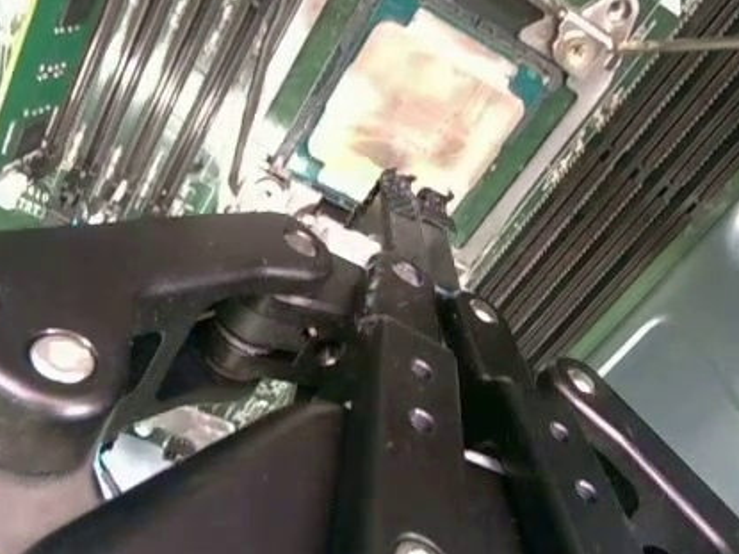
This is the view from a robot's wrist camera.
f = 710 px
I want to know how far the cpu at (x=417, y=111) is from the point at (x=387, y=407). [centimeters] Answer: From the cpu at (x=417, y=111) to the point at (x=387, y=407) it is 10.5cm.
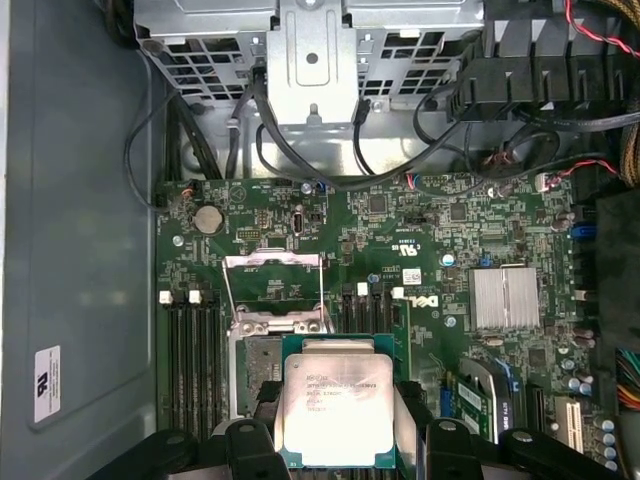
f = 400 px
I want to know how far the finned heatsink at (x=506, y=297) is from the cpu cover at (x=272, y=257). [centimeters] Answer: From the finned heatsink at (x=506, y=297) to the cpu cover at (x=272, y=257) it is 16.7cm.
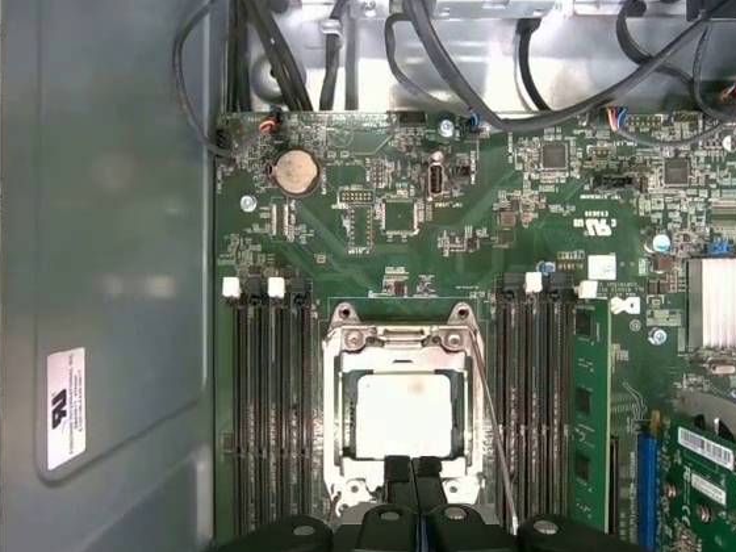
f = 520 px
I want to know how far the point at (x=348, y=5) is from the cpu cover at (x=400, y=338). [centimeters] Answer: From the point at (x=348, y=5) to the cpu cover at (x=400, y=338) it is 16.8cm.
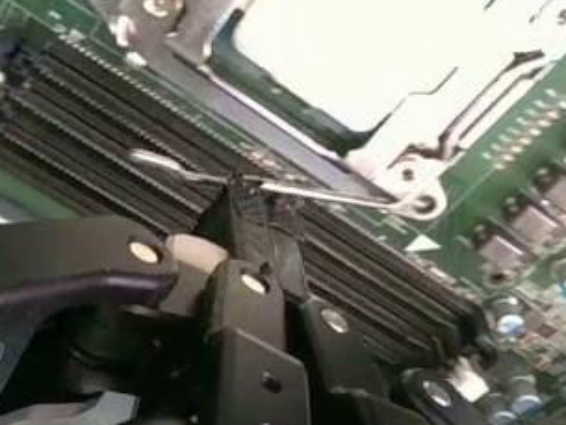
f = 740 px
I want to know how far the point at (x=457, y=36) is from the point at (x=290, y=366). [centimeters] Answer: From the point at (x=457, y=36) to the point at (x=290, y=366) it is 9.2cm.
